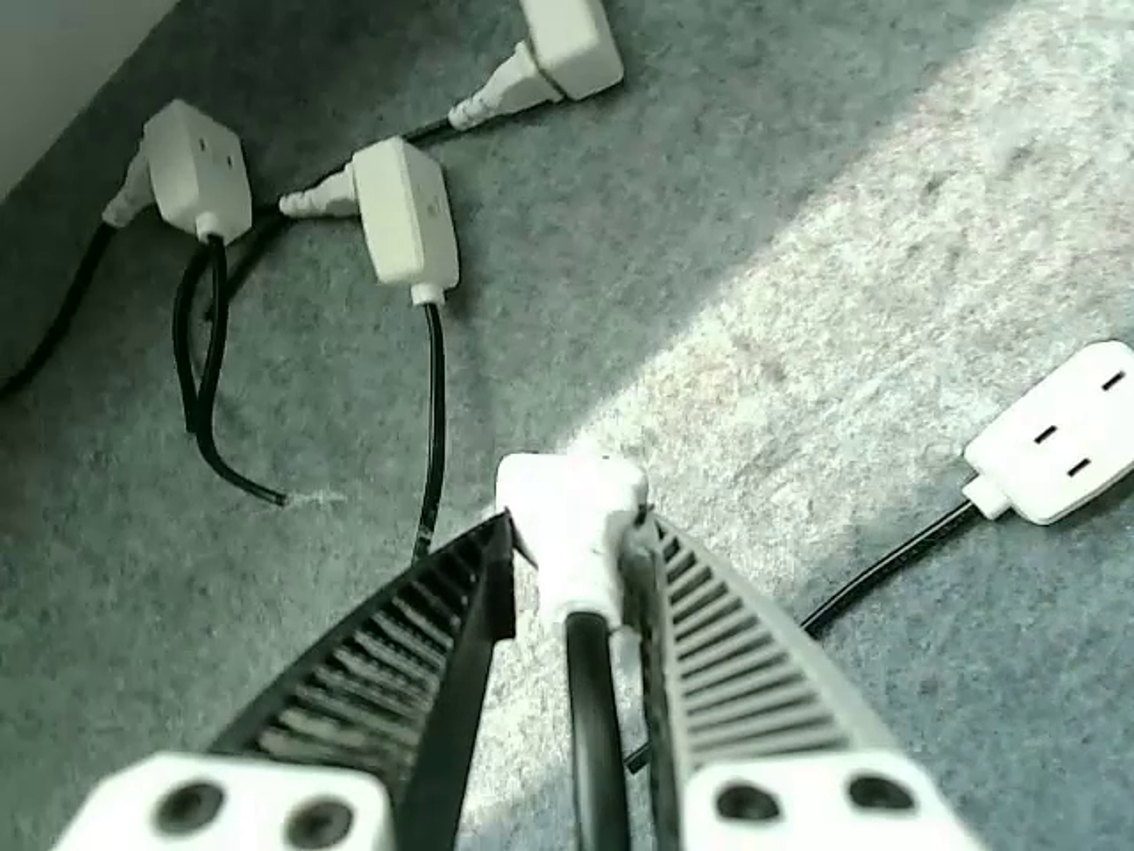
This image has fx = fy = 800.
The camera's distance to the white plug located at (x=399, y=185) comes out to 25.8 cm.
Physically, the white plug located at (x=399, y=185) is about 5.3 cm in length.
